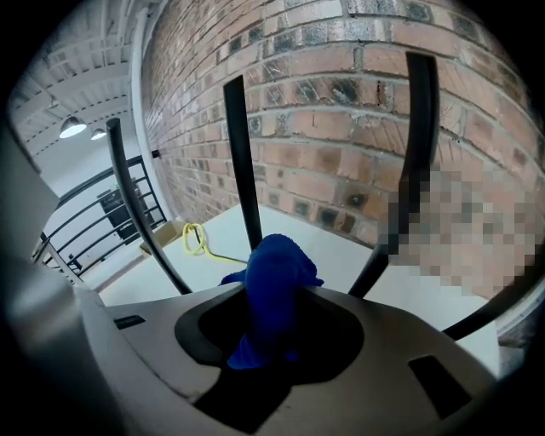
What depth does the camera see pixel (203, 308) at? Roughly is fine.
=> It's 5 cm away.
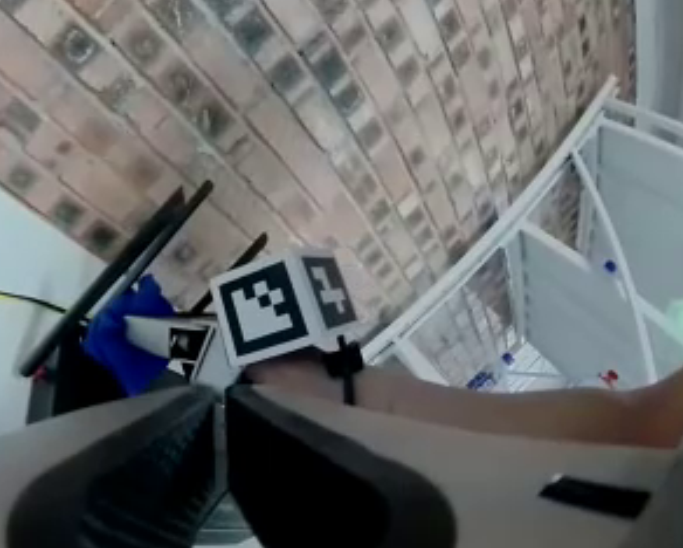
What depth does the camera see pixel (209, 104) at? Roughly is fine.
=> It's 41 cm away.
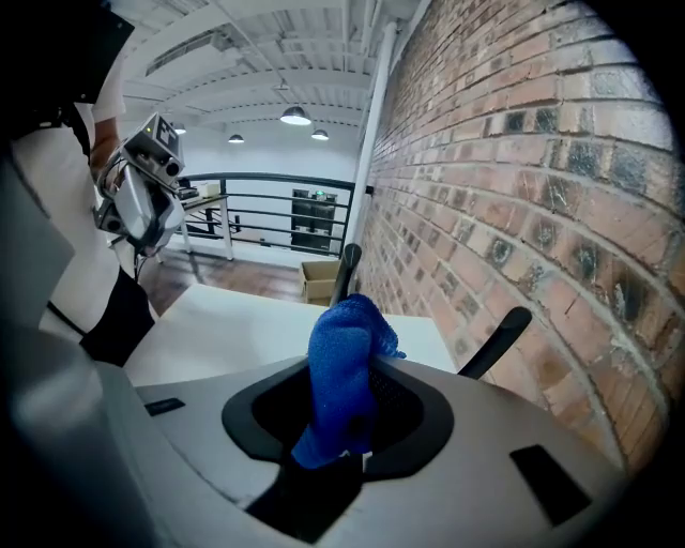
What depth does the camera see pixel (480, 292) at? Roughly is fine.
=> It's 24 cm away.
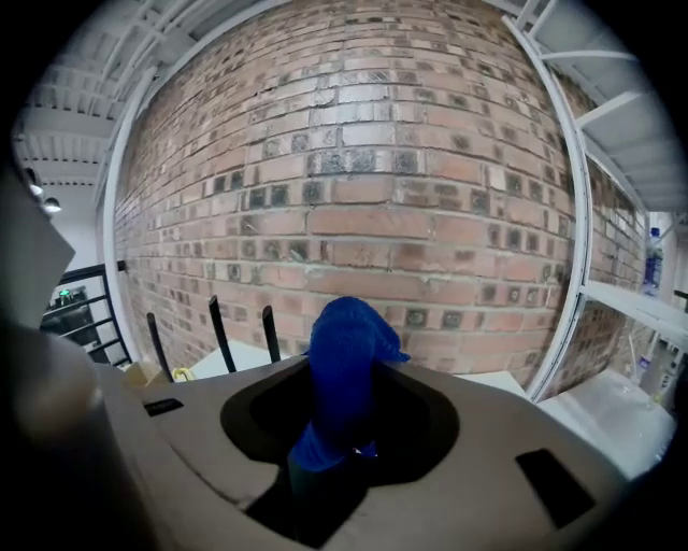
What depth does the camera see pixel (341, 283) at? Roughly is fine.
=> It's 33 cm away.
